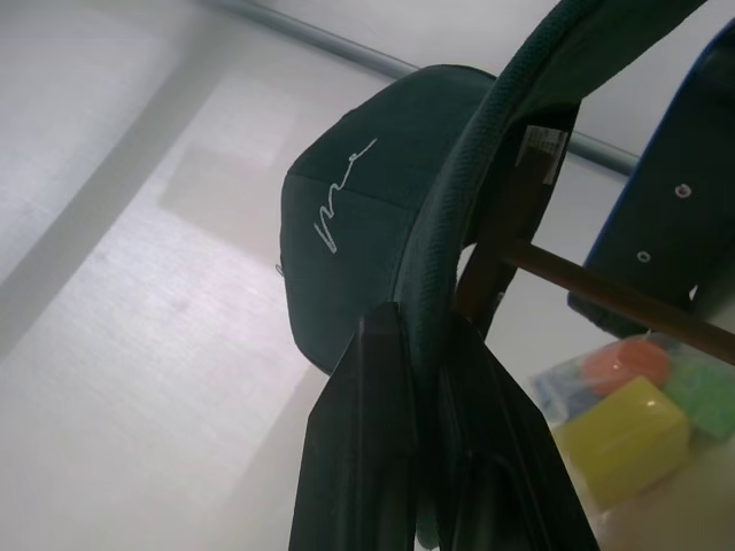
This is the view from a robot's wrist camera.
### Which one's nearer, point (x=415, y=204) or point (x=562, y=396)? Answer in JSON.
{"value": "point (x=415, y=204)"}

### Which one's nearer, point (x=701, y=105) or point (x=324, y=279)? Answer in JSON.
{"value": "point (x=324, y=279)"}

### Which one's nearer, point (x=533, y=40) or point (x=396, y=232)? Answer in JSON.
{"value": "point (x=533, y=40)"}

### how far is point (x=415, y=204) from point (x=324, y=279) in real life
[centimeters] Answer in JSON.
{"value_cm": 5.4}

### Guess how far point (x=314, y=441) is from the lens. [centimeters] Answer in JSON.
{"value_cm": 6.4}

